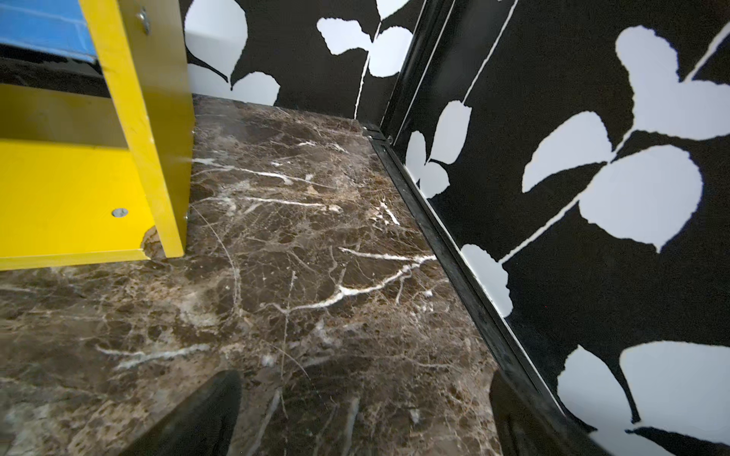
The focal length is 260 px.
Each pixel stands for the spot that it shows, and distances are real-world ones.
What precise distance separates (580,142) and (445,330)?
0.739 ft

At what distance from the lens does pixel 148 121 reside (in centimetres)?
13.3

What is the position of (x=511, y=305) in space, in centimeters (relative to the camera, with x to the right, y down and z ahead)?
(19.7, 8.7, 33.4)

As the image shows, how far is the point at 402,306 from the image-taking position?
0.24m

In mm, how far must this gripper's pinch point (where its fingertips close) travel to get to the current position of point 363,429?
104

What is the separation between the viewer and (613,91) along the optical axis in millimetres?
236

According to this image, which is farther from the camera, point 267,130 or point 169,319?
point 267,130

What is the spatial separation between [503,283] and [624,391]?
141mm

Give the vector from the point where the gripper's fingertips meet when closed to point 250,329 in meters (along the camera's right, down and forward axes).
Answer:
(-0.082, 0.015, 0.094)

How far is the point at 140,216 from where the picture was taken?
0.20 m

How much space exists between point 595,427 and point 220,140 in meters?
0.51

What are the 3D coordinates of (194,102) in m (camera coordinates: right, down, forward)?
(-0.226, -0.168, 0.346)

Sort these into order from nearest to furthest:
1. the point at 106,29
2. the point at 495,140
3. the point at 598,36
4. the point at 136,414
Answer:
the point at 106,29 < the point at 136,414 < the point at 598,36 < the point at 495,140

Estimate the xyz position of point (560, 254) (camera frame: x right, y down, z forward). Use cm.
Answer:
(22.1, 2.0, 28.3)

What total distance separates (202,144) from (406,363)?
30.8cm

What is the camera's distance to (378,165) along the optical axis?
39.8 cm

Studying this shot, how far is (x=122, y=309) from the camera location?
0.561 feet

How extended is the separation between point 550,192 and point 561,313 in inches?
5.01

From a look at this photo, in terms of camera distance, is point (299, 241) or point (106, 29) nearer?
point (106, 29)

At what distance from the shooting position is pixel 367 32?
1.326ft

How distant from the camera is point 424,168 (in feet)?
1.54

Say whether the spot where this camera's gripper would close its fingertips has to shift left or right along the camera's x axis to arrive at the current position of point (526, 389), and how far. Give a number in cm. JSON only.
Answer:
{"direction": "right", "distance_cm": 5.1}

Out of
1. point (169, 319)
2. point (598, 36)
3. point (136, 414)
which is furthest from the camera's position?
point (598, 36)

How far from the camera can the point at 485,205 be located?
1.186 feet

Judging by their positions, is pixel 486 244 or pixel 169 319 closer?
pixel 169 319

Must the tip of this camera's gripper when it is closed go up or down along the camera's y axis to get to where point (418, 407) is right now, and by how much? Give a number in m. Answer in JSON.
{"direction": "down", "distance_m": 0.070}

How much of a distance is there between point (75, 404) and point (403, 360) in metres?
0.20
